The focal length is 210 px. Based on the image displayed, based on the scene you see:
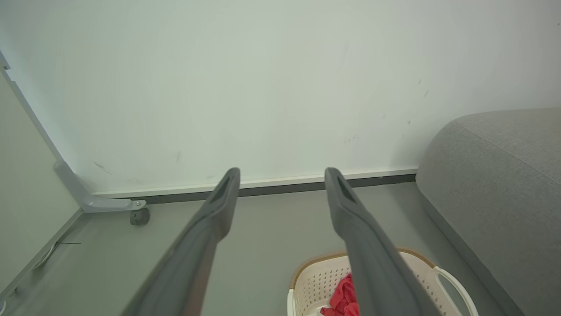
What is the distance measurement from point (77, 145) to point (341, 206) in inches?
32.93

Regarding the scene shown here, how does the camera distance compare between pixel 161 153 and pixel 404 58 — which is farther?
pixel 161 153

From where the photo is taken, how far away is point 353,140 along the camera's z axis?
2.241 ft

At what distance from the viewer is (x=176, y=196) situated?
0.736 meters

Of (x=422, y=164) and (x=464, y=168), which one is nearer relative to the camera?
(x=464, y=168)

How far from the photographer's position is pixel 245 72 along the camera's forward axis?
0.548 m

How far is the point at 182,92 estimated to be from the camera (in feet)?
1.845

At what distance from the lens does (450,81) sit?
1.973 ft

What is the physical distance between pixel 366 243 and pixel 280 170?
65.1 centimetres

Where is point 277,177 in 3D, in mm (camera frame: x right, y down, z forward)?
(-17, 34, 736)

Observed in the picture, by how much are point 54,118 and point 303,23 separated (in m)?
0.731

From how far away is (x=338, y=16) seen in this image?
19.63 inches

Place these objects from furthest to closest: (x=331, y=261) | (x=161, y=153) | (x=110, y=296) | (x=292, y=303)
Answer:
(x=161, y=153) > (x=110, y=296) > (x=331, y=261) > (x=292, y=303)

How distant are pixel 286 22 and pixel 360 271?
572mm

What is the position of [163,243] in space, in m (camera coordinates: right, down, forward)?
(-0.354, 0.228, 0.617)

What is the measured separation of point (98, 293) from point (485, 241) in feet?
2.982

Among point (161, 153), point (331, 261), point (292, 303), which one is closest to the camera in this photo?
point (292, 303)

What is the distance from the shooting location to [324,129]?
2.143 ft

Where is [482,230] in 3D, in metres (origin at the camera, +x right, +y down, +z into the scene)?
(0.423, 0.133, 0.427)

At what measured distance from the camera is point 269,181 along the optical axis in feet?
2.410

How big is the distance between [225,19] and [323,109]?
0.336 m

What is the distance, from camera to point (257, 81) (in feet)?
1.848
